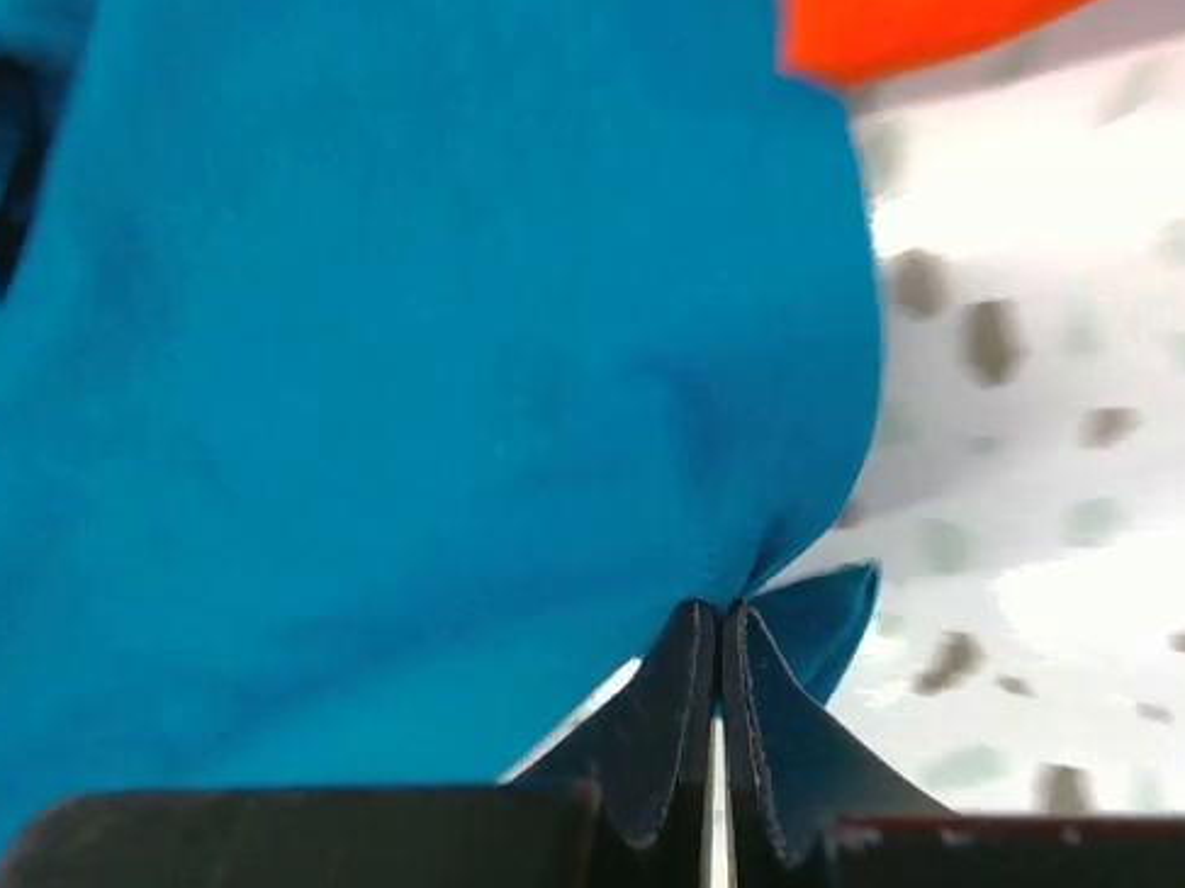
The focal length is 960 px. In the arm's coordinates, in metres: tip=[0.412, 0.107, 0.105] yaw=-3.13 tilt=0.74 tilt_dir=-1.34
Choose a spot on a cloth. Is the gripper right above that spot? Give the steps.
Cloth: at (429, 339)
Where the gripper would land: (776, 549)
Offset right in the image ~ -0.082 m
Offset up in the image ~ 0.046 m
Image right, in the arm's axes = (cos(yaw), sin(yaw)) = (cos(-3.13), sin(-3.13)) = (-1.000, -0.012)
Image up, in the arm's axes = (-sin(yaw), cos(yaw)) = (0.012, -1.000)
Move = offset right * image right + offset up * image up = -0.082 * (-1.000, -0.012) + 0.046 * (0.012, -1.000) = (0.083, -0.045) m
Goal = tip + move = (0.412, 0.107) + (0.083, -0.045) = (0.495, 0.062) m
Distance to move = sqrt(0.083**2 + (-0.045)**2) = 0.094 m
Lined up (within 0.02 m)? 0.094 >= 0.02, so no
